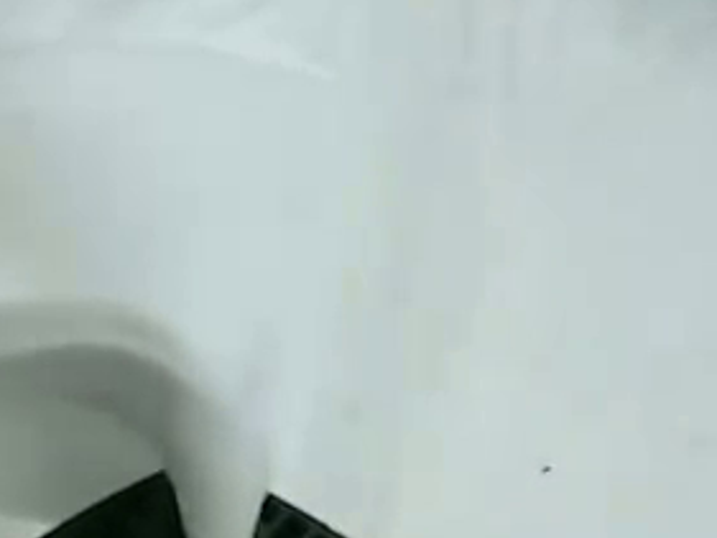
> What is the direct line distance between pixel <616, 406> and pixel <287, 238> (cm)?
5.6
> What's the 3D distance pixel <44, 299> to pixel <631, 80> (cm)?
8.9
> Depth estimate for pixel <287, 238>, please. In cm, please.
16.3
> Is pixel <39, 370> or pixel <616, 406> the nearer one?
pixel <39, 370>
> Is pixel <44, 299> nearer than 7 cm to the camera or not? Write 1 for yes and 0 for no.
0
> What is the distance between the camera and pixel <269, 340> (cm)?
16.3
